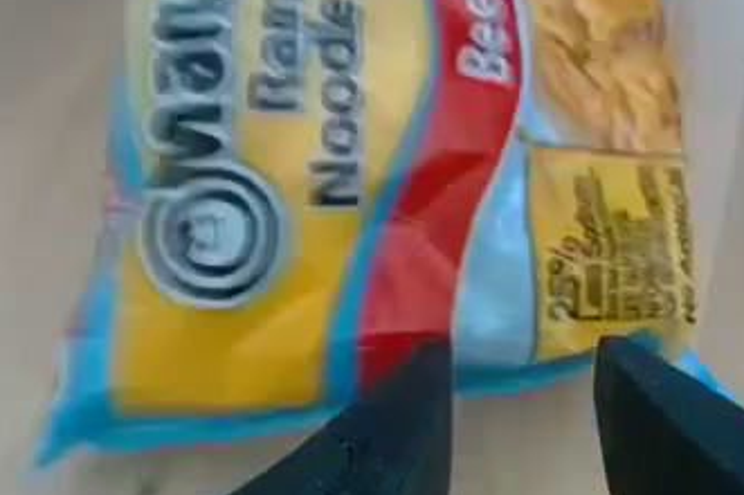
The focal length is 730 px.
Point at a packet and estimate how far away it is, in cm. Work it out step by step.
Location: (398, 163)
Edge pixels: (111, 142), (682, 142)
Span in the image = 682 - 111 = 571 px
True span ≈ 10.7 cm
Distance from the camera = focal length · true span / span in the image = 730 · 10.7 / 571 = 13.7 cm
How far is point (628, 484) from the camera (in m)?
0.091
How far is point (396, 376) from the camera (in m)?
0.089
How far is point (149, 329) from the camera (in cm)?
11.1
